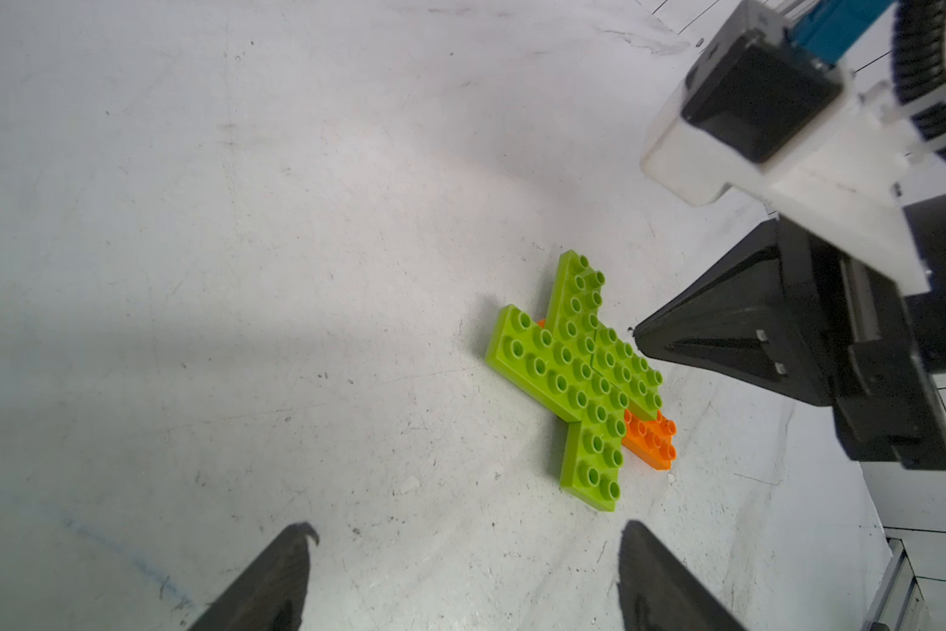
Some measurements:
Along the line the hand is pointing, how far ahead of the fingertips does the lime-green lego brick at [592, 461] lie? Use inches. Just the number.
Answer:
3.7
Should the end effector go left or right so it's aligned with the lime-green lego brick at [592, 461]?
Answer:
right
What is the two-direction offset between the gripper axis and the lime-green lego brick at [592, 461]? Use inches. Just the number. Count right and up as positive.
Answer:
(3.1, -3.0)
